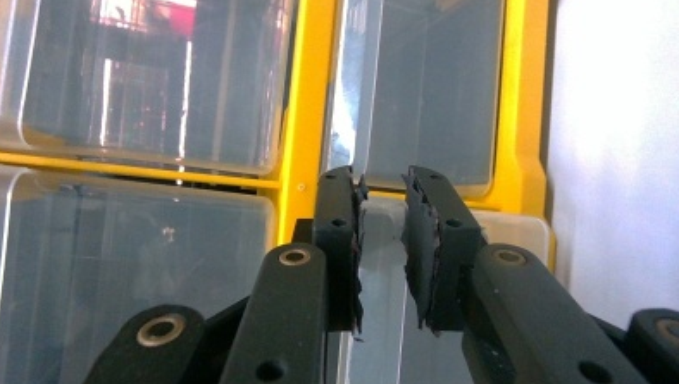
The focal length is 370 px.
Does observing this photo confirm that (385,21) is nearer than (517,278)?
No

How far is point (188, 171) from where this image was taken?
122mm

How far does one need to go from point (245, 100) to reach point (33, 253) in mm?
76

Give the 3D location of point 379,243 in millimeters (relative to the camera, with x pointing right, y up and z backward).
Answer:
(10, -13, -95)

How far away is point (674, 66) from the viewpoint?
0.404ft

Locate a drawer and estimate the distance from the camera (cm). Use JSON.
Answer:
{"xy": [385, 264], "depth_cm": 9.5}

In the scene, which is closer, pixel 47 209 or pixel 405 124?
pixel 47 209

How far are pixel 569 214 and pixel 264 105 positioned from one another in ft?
0.429

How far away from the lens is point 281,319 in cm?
5.6

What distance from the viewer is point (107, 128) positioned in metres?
0.114

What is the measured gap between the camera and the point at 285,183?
127mm

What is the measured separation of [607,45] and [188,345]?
177mm

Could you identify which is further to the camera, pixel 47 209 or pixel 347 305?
pixel 47 209

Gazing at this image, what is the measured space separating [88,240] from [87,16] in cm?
6.8

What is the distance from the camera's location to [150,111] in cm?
11.9

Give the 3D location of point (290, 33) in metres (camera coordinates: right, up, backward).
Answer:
(-0.018, 0.057, -0.134)

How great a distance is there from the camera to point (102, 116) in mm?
114

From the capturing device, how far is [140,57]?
0.117 m
